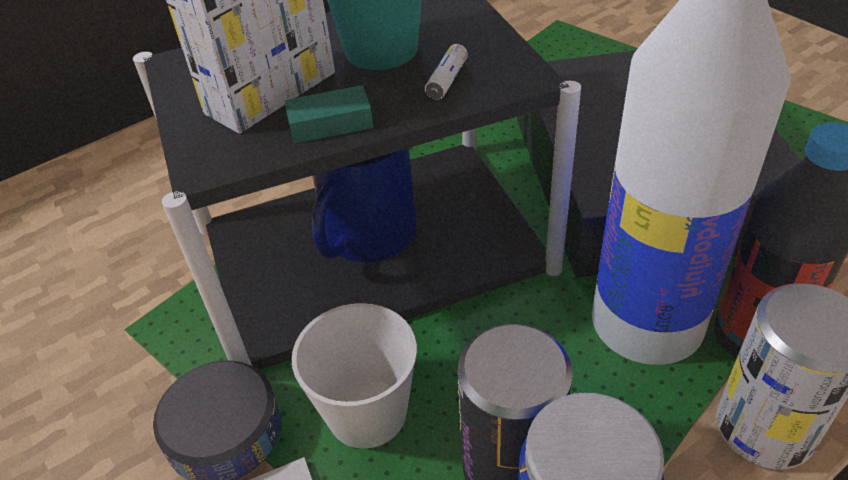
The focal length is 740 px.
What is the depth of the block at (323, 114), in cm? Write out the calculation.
Physical span ≈ 5.2 cm
Endpoints: (289, 121), (369, 105)
Apparent span = sqrt((369 - 289)^2 + (121 - 105)^2) = 82 px
Depth = focal length * physical span / apparent span = 740 * 5.2 / 82 = 46.9 cm
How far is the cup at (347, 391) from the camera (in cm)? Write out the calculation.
Physical span ≈ 9.7 cm
Endpoints: (340, 440), (362, 303)
Apparent span = sqrt((362 - 340)^2 + (440 - 303)^2) = 139 px
Depth = focal length * physical span / apparent span = 740 * 9.7 / 139 = 51.6 cm
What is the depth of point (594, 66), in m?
0.730
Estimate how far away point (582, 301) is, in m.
0.613
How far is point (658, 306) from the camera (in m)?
0.519
